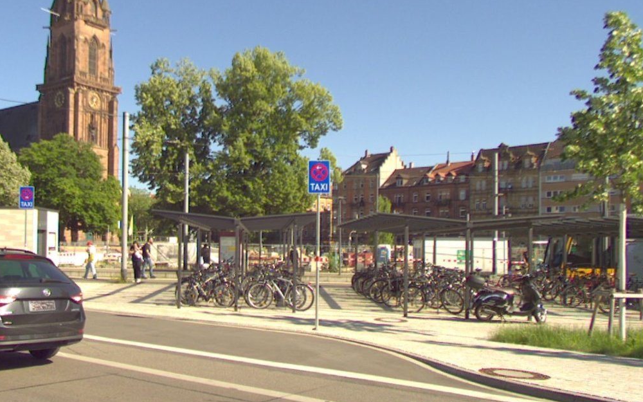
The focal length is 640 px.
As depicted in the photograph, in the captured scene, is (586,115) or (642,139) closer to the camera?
(642,139)

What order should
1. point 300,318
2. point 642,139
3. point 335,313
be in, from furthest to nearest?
point 335,313
point 300,318
point 642,139

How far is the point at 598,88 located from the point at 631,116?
0.75 m

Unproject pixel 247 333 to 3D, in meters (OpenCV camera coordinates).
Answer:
(-1.38, 2.41, 11.89)

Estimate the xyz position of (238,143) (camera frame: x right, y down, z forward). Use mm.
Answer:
(-7664, -5115, 58285)

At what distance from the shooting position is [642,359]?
429 inches

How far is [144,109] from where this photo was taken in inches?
2640

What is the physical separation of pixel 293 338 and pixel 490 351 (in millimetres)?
3147

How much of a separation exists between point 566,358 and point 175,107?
5684 centimetres

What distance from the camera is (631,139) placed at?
12565 millimetres

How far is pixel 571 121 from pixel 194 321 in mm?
8474

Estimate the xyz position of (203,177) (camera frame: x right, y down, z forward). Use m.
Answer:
(-11.53, -2.22, 61.86)

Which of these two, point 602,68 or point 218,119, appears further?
point 218,119

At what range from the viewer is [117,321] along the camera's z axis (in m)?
13.1

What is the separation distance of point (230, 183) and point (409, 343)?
4978 centimetres

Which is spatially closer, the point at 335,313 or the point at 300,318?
the point at 300,318

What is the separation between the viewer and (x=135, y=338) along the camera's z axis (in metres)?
10.9

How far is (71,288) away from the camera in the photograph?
7232 millimetres

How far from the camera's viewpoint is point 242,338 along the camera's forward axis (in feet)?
36.2

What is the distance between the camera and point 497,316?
16239 millimetres

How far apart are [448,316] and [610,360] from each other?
7154 mm

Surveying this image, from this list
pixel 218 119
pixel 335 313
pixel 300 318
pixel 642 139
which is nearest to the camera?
pixel 642 139

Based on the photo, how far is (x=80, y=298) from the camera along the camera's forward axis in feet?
24.1
